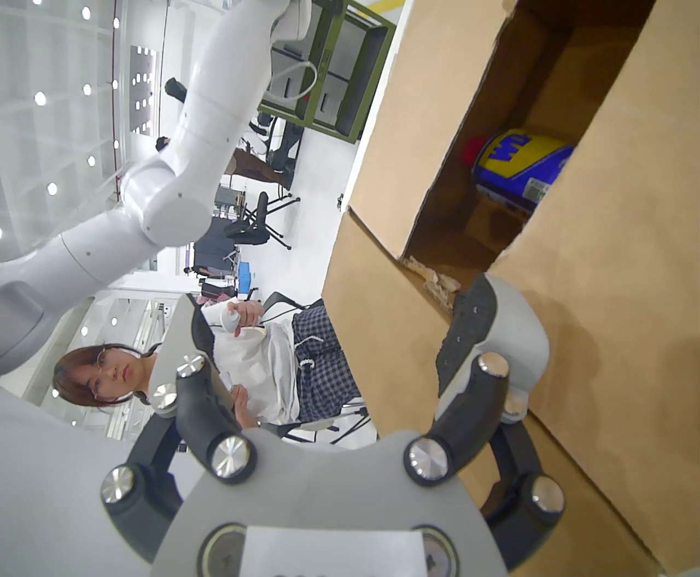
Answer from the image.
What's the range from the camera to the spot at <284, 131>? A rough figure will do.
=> 275 centimetres
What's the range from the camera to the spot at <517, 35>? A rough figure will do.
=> 21 centimetres
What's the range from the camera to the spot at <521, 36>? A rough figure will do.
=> 21 centimetres
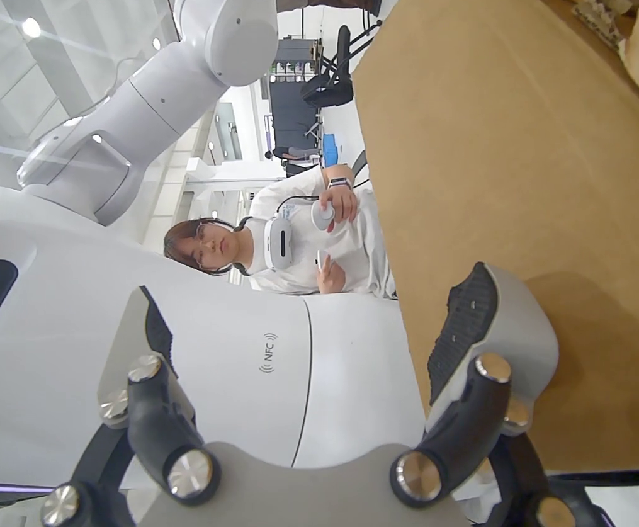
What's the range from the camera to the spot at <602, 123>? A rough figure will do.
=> 9 centimetres
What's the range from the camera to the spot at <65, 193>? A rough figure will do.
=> 35 centimetres
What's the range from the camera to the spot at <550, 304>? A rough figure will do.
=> 11 centimetres
